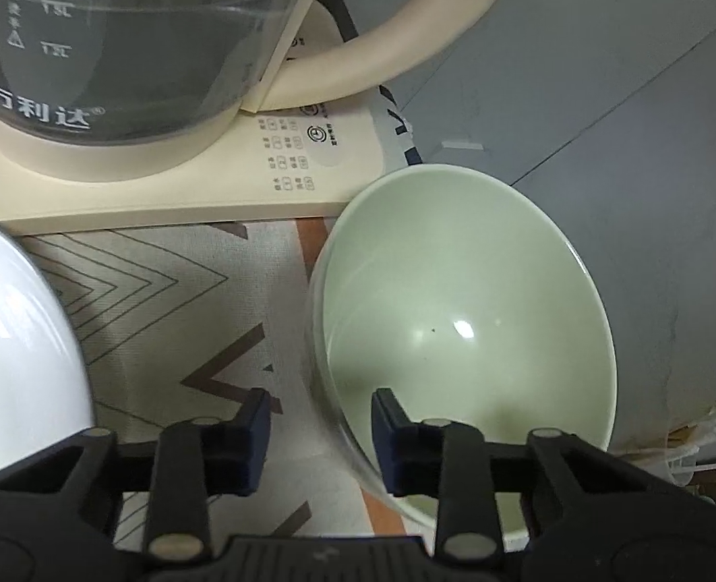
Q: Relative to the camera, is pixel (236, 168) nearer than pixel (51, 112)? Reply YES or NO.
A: NO.
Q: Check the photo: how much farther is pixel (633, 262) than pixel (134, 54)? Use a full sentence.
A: Compared with pixel (134, 54), pixel (633, 262) is farther from the lens by 603 millimetres.
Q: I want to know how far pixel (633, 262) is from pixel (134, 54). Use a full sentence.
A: Going straight from pixel (633, 262) to pixel (134, 54) covers 790 millimetres.
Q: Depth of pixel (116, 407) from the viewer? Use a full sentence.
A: The distance from the camera to pixel (116, 407) is 177 millimetres.
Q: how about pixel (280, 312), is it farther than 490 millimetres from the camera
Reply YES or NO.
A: NO.
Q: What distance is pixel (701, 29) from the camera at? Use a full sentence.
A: The image puts pixel (701, 29) at a depth of 505 millimetres.
